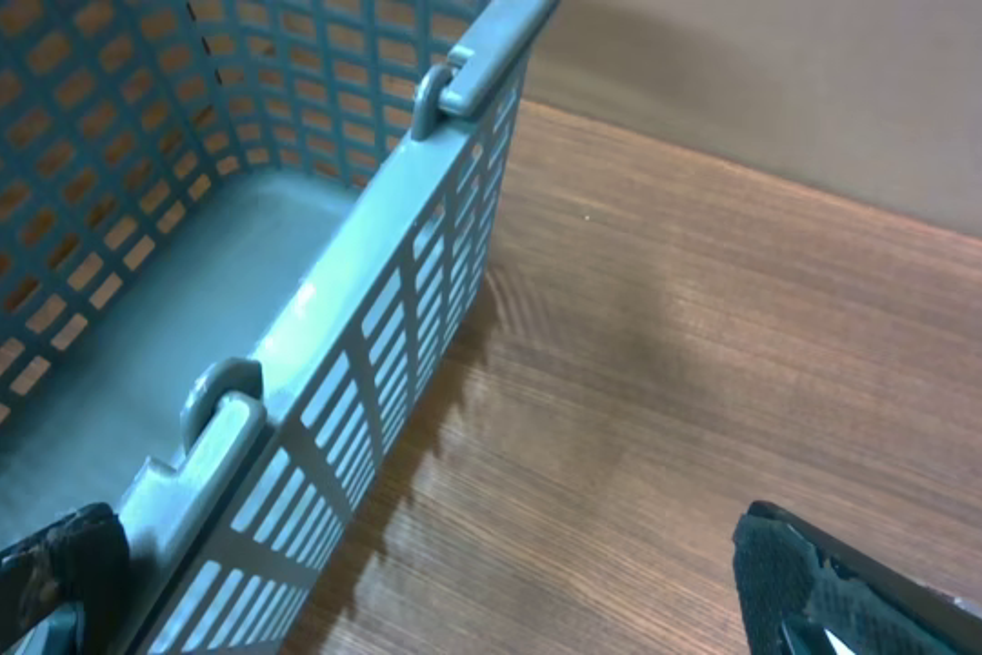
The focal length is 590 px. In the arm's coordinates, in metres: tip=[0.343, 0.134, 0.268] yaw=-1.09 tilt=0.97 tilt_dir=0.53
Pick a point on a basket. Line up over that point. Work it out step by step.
Basket: at (79, 130)
Going straight down, the gripper lands at: (463, 624)
Error right in the image: about -0.223 m
Error up in the image: about 0.254 m
Image right, in the arm's axes = (cos(yaw), sin(yaw)) = (cos(-1.09), sin(-1.09)) = (0.462, -0.887)
Image up, in the arm's axes = (-sin(yaw), cos(yaw)) = (0.887, 0.462)
Move = error right * image right + error up * image up = -0.223 * (0.462, -0.887) + 0.254 * (0.887, 0.462) = (0.122, 0.315) m
New position = tip + move = (0.343, 0.134) + (0.122, 0.315) = (0.465, 0.449) m
Length of the move = sqrt(0.122^2 + 0.315^2) = 0.338 m
Lined up before the move (within 0.02 m)? 0.338 >= 0.02, so no
